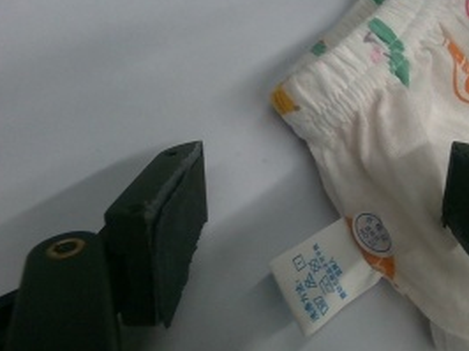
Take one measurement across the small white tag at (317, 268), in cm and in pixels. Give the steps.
Actual span ~ 2.0 cm
Opposite edges: (300, 243), (343, 305)
Span in the image = sqrt((343 - 300)**2 + (305 - 243)**2) = 75 px
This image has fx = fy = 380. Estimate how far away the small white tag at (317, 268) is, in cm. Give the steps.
Depth = focal length * actual span / span in the image = 380 * 2.0 / 75 = 10.1 cm
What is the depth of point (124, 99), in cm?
11.1
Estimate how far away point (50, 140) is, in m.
0.098
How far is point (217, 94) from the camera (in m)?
0.124
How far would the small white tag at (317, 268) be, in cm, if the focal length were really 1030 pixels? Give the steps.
Depth = focal length * actual span / span in the image = 1030 * 2.0 / 75 = 27.5 cm
